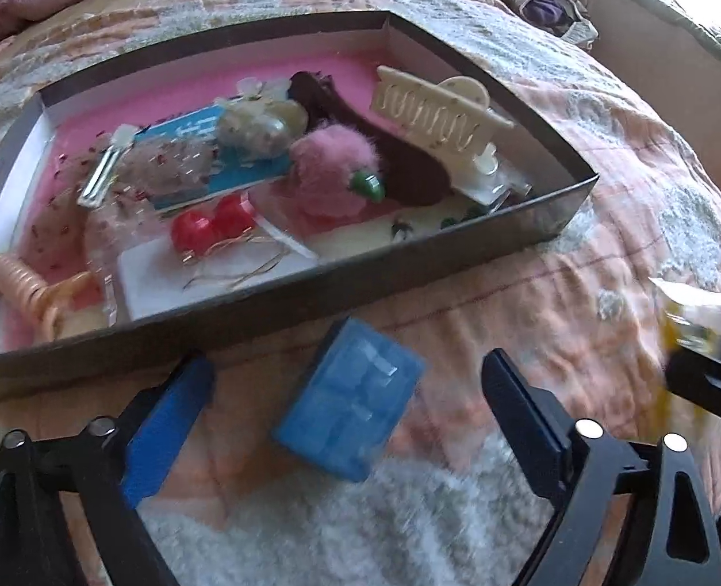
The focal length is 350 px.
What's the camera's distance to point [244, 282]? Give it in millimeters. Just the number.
117
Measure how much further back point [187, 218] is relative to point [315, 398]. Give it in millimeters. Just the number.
20
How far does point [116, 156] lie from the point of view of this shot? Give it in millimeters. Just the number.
121
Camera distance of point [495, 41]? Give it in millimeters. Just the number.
316
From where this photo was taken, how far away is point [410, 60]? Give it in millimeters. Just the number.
229
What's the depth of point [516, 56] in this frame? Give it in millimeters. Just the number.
291
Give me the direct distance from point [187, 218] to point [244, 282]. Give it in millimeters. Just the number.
31
